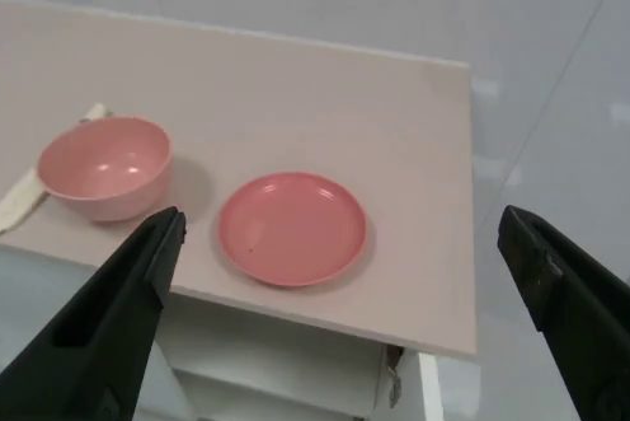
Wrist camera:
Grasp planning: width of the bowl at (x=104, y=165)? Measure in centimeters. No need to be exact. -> Around 15 centimeters, I'd say.
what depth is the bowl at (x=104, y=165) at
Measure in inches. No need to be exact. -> Close to 21 inches.
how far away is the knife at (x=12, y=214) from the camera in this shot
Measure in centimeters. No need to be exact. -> Maybe 49 centimeters.
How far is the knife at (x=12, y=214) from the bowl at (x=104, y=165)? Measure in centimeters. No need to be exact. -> That's roughly 12 centimeters.
